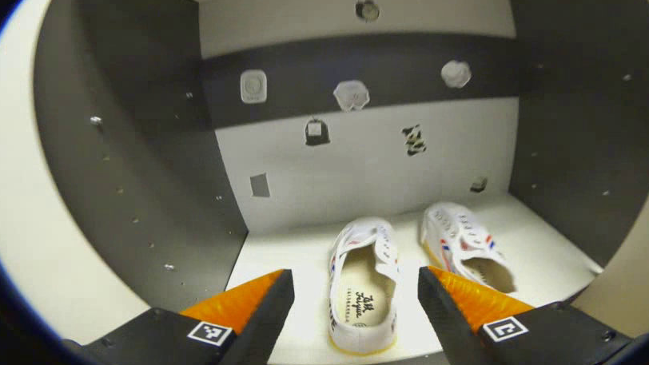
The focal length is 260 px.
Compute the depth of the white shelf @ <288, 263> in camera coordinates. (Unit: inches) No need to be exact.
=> 13
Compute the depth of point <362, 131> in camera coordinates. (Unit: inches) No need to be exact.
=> 13
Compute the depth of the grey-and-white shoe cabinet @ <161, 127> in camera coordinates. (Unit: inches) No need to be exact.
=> 8
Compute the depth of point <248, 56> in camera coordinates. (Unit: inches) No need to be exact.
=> 11
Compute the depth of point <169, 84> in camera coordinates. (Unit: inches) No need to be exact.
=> 9
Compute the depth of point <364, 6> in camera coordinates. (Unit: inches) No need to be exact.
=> 10
